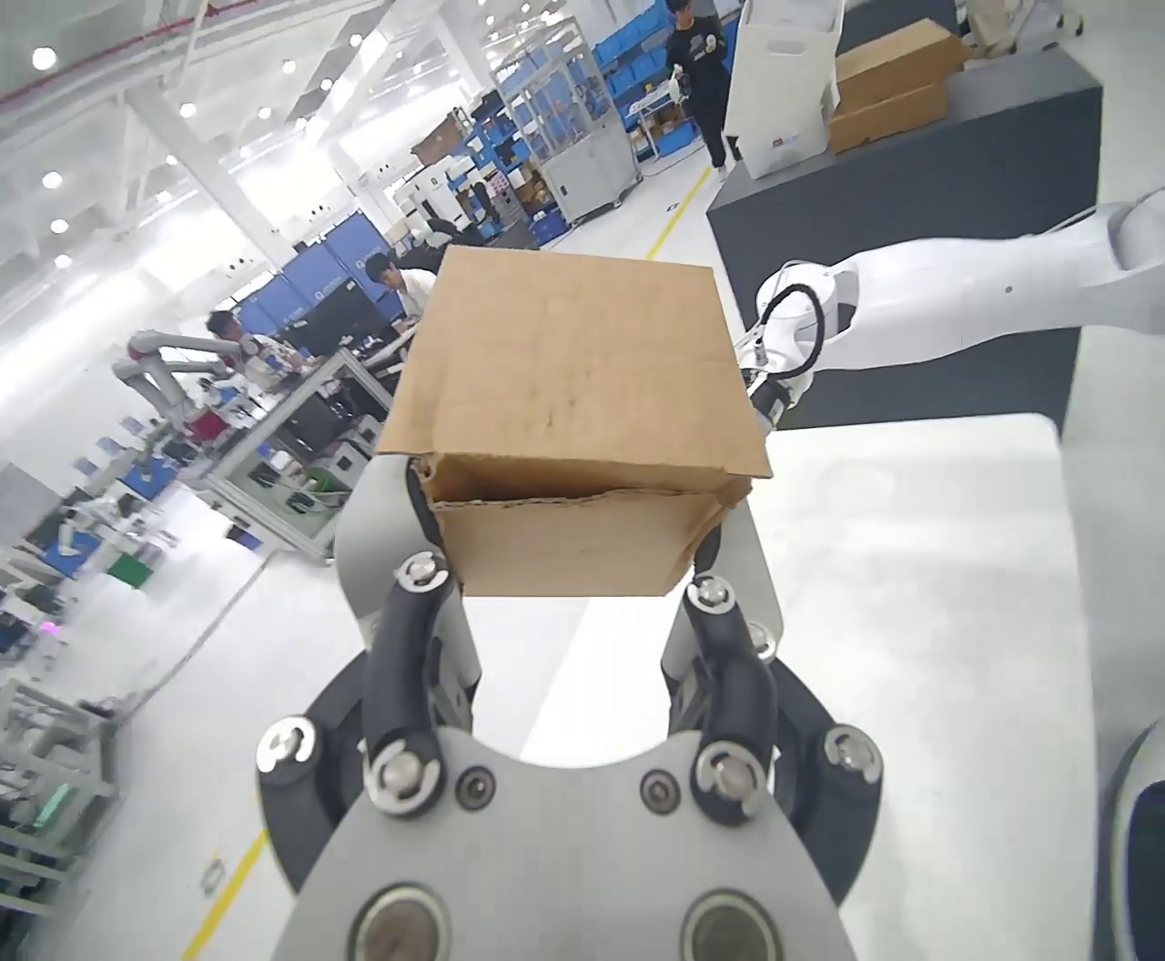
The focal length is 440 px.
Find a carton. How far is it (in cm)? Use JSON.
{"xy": [573, 428], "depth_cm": 9.4}
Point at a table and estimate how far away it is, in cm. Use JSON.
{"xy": [910, 547], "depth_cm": 53.0}
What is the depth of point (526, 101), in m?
5.380
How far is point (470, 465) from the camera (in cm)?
9.3
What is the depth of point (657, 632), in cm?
64.6
